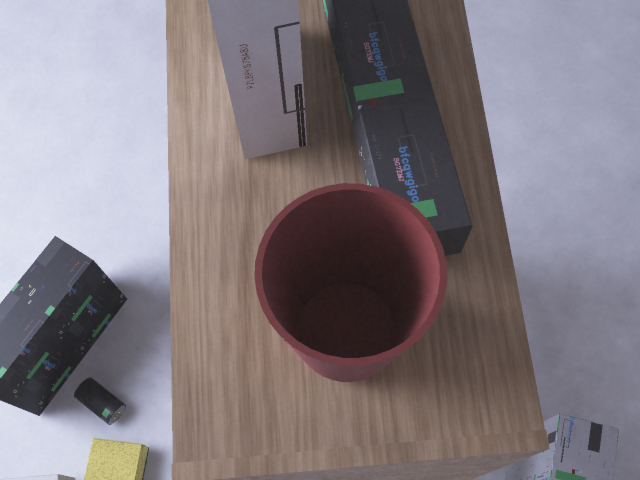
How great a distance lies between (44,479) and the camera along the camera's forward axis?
919mm

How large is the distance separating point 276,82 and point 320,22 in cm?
11.6

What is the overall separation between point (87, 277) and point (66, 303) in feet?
0.13

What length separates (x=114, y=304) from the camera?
3.409ft

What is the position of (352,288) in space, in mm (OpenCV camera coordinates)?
(17, 26, 402)

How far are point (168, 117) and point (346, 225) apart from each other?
15.5 cm

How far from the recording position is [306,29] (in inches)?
18.36

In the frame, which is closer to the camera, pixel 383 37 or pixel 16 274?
pixel 383 37

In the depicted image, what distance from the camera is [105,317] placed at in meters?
1.03

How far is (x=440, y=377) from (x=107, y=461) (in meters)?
0.69

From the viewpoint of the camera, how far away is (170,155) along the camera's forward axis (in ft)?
1.43

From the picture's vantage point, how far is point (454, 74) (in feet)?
1.49

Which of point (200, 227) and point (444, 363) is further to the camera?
point (200, 227)

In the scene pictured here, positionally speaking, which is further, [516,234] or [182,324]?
[516,234]

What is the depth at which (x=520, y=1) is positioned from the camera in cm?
124.4

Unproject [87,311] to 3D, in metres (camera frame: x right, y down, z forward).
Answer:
(-0.299, 0.092, 0.976)

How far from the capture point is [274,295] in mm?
331
